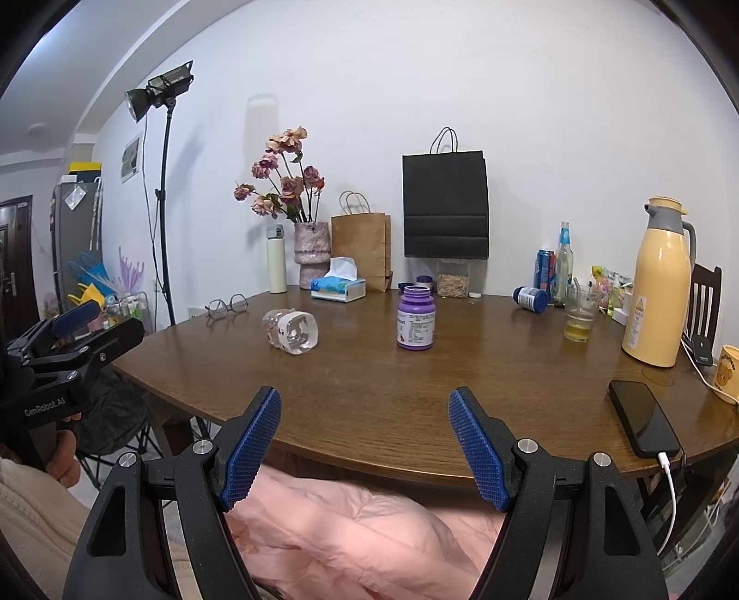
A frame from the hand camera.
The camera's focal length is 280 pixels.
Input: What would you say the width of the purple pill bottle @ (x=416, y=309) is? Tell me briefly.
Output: 6.1 centimeters
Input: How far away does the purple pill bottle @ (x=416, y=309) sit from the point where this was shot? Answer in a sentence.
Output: I'd say 44.3 centimeters.
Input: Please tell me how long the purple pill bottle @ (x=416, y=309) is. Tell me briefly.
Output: 10.4 centimeters, roughly.
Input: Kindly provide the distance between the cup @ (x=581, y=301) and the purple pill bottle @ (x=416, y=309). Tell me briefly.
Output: Approximately 35.1 centimeters.
